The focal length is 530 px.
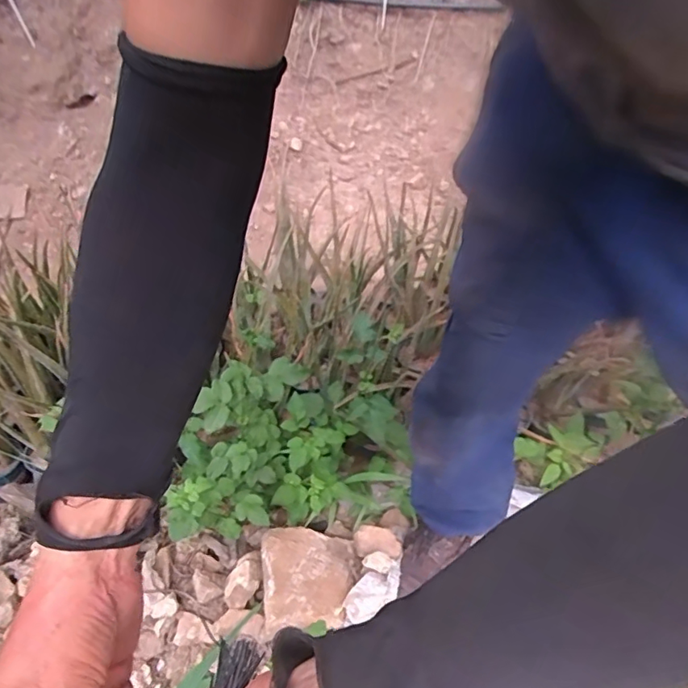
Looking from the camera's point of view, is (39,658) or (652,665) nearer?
(652,665)

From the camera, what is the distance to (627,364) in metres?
1.131

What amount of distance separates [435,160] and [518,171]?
1.916 m

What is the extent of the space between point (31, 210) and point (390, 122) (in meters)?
1.619

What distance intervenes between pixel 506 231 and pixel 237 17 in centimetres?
36.4

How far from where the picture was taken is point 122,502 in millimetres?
281

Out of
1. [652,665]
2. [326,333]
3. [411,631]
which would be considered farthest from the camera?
[326,333]

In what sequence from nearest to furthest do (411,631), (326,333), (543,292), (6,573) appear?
(411,631), (543,292), (6,573), (326,333)

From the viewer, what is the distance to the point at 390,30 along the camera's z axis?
8.511ft

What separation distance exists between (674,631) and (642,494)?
5.3cm

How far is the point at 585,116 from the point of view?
0.524 m

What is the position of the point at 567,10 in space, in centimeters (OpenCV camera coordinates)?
(10.3, -15.6, 29.0)

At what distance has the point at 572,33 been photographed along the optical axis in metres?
0.305

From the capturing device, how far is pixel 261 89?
1.012 ft

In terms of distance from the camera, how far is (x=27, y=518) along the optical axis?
1041 mm

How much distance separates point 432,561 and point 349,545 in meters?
0.145

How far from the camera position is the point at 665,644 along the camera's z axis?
0.641 feet

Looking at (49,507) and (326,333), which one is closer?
(49,507)

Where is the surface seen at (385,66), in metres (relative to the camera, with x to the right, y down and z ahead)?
(0.158, -1.197, 2.551)

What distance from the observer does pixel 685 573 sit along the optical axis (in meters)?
0.208

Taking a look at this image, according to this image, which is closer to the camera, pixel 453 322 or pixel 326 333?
pixel 453 322

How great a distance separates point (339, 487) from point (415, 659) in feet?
2.422

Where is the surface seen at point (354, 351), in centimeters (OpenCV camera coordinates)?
(1.5, 2.2, 101.7)
